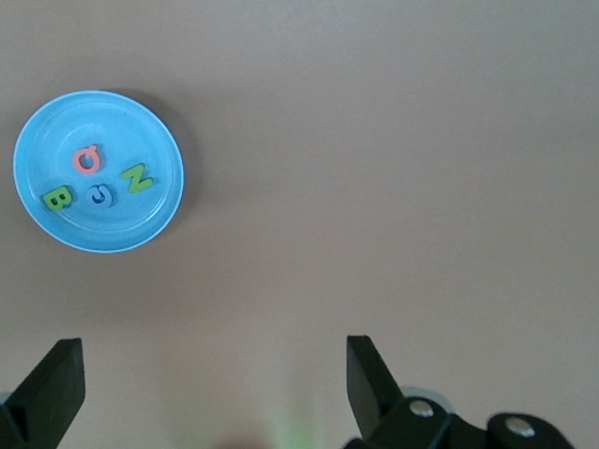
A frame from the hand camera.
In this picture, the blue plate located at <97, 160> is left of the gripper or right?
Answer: left
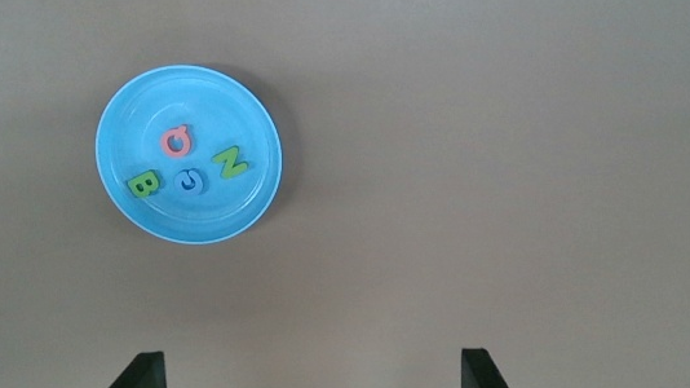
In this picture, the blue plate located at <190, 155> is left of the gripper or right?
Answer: left
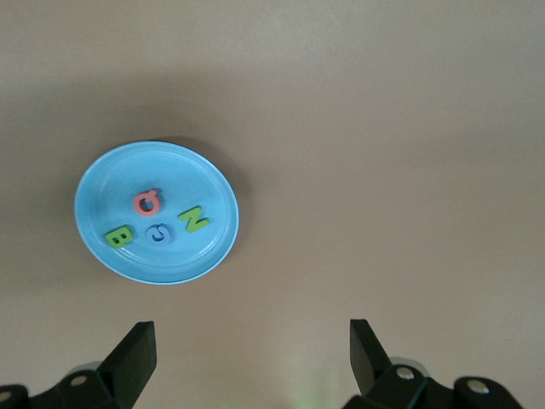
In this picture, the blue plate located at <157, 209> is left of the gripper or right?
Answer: left
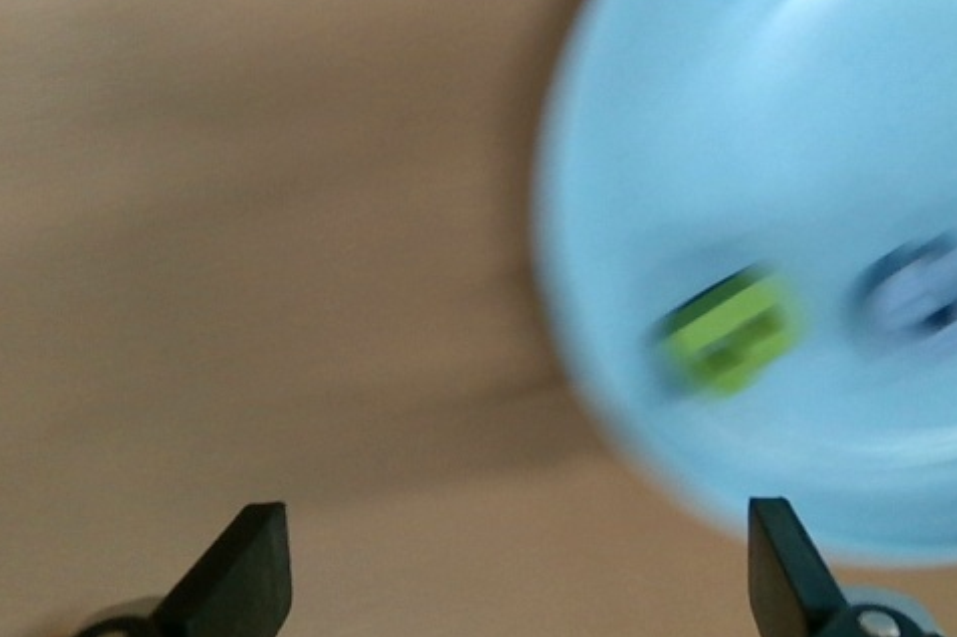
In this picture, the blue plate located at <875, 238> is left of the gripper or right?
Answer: right
